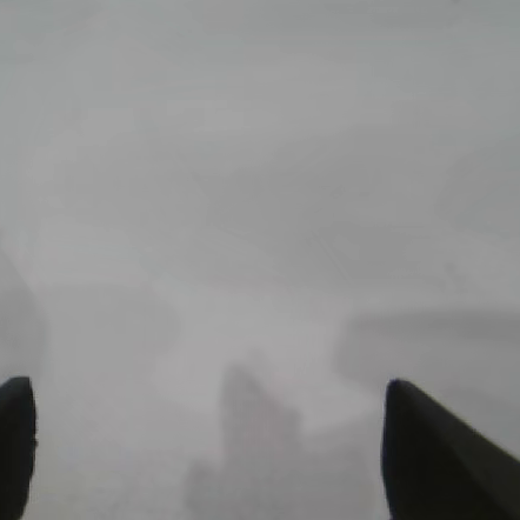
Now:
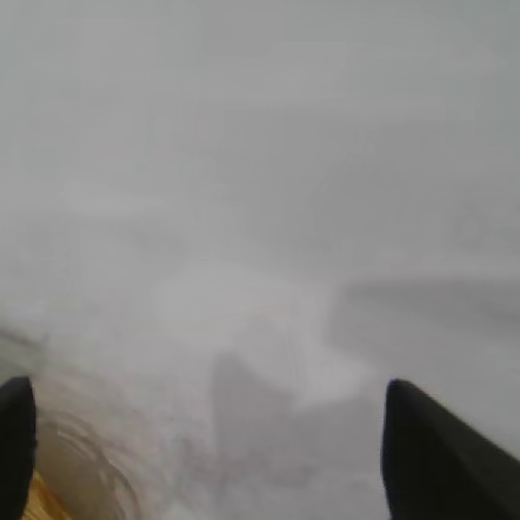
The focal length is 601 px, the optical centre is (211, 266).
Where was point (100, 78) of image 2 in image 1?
[58, 183]
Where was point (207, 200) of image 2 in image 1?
[168, 287]
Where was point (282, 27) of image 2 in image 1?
[219, 121]
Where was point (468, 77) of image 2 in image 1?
[390, 150]
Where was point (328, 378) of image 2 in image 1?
[300, 449]
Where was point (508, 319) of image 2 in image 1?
[458, 372]
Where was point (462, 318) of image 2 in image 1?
[416, 376]
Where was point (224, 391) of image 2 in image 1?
[202, 473]
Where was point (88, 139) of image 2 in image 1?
[52, 241]
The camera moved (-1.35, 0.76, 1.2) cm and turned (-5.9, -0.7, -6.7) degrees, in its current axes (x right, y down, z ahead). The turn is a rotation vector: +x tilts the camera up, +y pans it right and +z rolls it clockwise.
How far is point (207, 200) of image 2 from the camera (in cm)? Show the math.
Same point in image 1: (168, 287)
Lens distortion: small
Corrected for the turn = (168, 287) rotated by (5.9, 0.7, 6.7) degrees = (177, 220)
Disparity in x = 177 − 207 = -30 px
Pixels from centre = 177 − 211 = -34 px
Depth = (focal length × move right − pixels from centre × move ahead) ÷ disparity = (601 × (-1.35) − (-34) × 1.2) ÷ (-30) = (-811.35 − (-40.8)) ÷ (-30) = -770.55 ÷ (-30) = 25.7 cm
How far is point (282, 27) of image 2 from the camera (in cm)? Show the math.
Same point in image 1: (219, 121)
Lens distortion: small
Corrected for the turn = (219, 121) rotated by (5.9, 0.7, 6.7) degrees = (248, 56)
Disparity in x = 248 − 282 = -34 px
Pixels from centre = 248 − 211 = 37 px
Depth = (focal length × move right − pixels from centre × move ahead) ÷ disparity = (601 × (-1.35) − 37 × 1.2) ÷ (-34) = (-811.35 − 44.4) ÷ (-34) = -855.75 ÷ (-34) = 25.2 cm
